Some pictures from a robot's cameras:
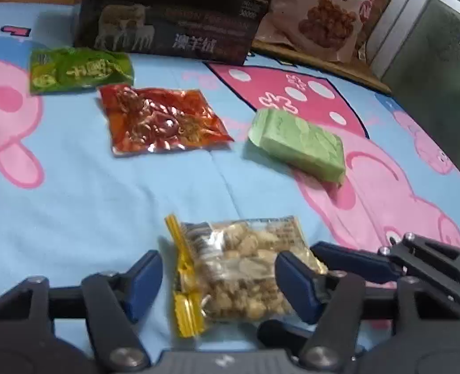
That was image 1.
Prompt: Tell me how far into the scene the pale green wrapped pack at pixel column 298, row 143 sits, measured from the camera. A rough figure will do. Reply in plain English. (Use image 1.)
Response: That's 25 centimeters.

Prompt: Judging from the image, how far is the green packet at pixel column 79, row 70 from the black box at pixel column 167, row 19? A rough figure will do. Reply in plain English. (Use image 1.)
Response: About 11 centimeters.

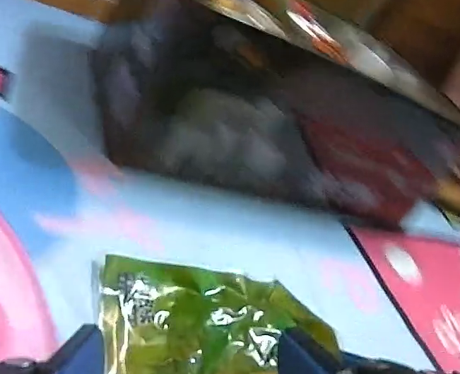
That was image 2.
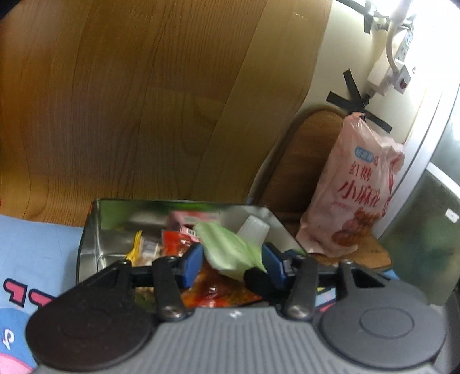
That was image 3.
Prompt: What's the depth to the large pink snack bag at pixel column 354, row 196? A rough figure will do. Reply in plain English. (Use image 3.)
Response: 28 centimeters from the camera.

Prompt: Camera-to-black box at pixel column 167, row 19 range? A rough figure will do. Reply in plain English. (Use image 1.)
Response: Its depth is about 29 centimeters.

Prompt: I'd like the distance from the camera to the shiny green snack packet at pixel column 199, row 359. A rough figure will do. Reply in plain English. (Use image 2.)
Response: The depth is 16 centimeters.

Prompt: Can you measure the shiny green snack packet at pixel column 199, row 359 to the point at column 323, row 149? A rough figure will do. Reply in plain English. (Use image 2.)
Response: That's roughly 13 centimeters.

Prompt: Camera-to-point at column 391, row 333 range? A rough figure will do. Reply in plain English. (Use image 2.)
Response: It's about 24 centimeters away.

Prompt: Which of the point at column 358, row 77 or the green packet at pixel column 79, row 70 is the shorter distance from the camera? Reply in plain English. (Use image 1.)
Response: That's the green packet at pixel column 79, row 70.

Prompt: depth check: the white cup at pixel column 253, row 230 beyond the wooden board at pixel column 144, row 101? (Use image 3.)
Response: yes

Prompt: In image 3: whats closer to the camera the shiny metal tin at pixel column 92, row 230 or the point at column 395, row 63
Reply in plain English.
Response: Should be the shiny metal tin at pixel column 92, row 230.

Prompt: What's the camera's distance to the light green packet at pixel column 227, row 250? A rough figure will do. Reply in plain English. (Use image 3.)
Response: Looks like 15 centimeters.

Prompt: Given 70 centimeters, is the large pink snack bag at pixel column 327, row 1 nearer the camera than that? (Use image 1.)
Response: yes

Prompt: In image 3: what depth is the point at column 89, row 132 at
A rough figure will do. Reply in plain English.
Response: Maybe 20 centimeters.

